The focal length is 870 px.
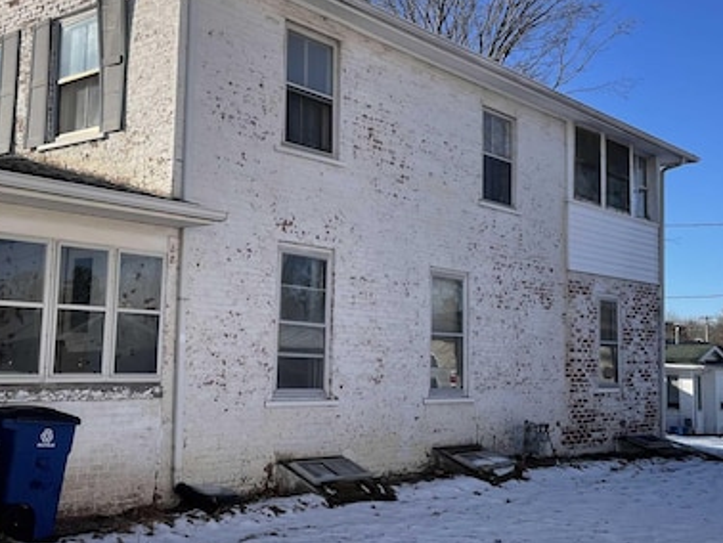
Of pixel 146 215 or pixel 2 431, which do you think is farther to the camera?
pixel 146 215

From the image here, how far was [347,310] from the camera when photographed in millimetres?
11262

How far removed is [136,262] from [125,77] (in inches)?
92.0

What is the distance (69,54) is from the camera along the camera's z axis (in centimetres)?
1054

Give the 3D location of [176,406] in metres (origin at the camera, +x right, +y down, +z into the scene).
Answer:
(-1.93, 1.41, 9.01)

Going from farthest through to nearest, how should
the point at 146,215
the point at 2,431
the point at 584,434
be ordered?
1. the point at 584,434
2. the point at 146,215
3. the point at 2,431

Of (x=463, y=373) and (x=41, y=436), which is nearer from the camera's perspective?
(x=41, y=436)

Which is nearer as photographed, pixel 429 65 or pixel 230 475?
pixel 230 475

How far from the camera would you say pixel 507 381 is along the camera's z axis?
46.5 feet

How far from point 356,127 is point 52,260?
490 cm

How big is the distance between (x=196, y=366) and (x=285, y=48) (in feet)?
13.5

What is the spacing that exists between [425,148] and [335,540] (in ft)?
21.1

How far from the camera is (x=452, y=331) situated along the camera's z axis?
13.2m

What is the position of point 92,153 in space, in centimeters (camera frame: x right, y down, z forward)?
(-314, -138, 994)

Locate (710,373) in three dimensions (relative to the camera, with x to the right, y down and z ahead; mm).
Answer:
(14922, 4374, 39258)

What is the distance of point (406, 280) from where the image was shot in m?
12.3

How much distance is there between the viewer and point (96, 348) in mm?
8457

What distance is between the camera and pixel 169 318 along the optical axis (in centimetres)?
903

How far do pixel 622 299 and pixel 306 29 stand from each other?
9303 mm

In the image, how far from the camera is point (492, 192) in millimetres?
14272

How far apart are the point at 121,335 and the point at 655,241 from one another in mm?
13294

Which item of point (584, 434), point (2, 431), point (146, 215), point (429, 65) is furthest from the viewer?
point (584, 434)

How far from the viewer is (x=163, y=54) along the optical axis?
9.34 m
